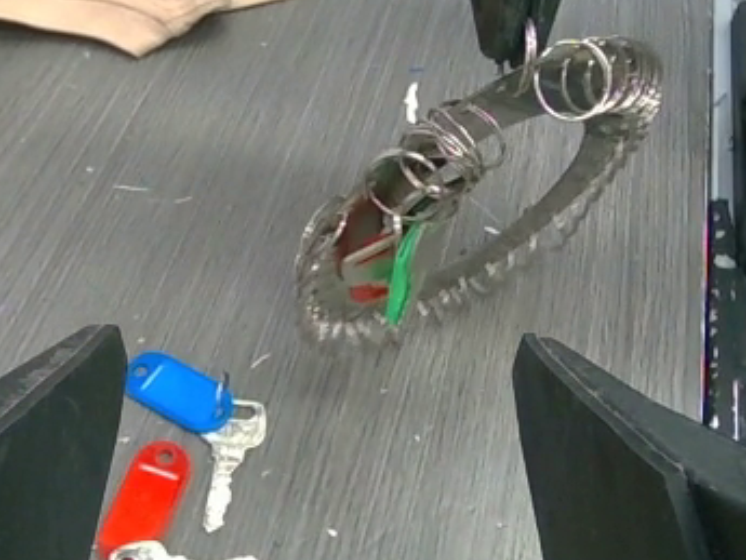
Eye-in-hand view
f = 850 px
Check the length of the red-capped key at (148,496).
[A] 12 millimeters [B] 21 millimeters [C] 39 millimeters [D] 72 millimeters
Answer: C
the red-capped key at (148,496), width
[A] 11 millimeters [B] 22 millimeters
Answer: B
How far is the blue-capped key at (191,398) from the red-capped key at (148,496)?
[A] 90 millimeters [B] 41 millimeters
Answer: B
